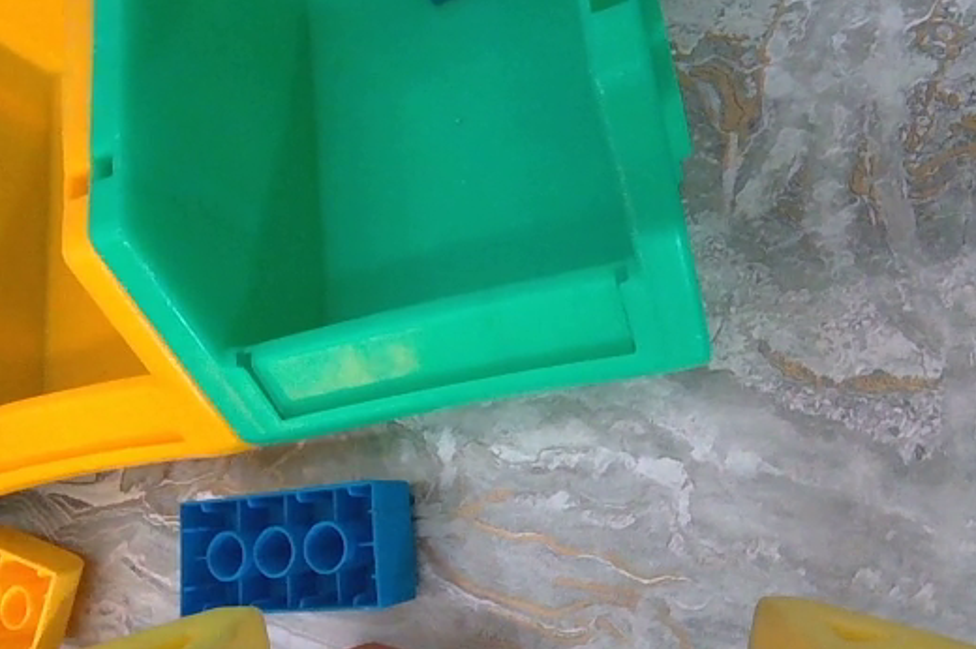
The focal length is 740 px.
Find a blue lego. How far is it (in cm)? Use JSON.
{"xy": [331, 546], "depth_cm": 19.4}
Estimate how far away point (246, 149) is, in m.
0.197
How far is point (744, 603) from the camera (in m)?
0.172
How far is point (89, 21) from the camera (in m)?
0.170
